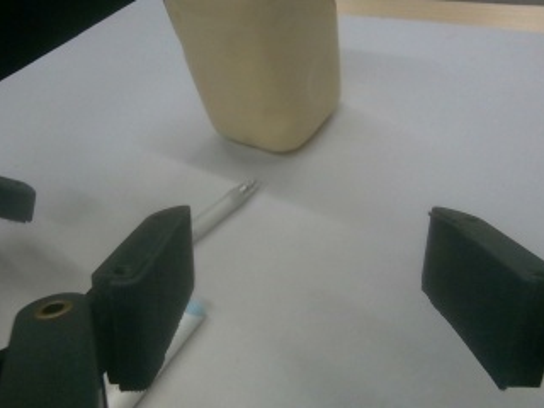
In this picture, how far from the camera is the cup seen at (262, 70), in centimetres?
21.0 cm.
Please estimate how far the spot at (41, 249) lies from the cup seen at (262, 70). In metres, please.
Roughly 0.189 m in a straight line.
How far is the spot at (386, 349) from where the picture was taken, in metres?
I'd say 0.165 m.
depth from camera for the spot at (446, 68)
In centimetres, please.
29.8 cm, roughly.
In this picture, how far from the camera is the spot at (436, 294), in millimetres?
Looks like 93 mm.
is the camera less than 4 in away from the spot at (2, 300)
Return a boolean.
false
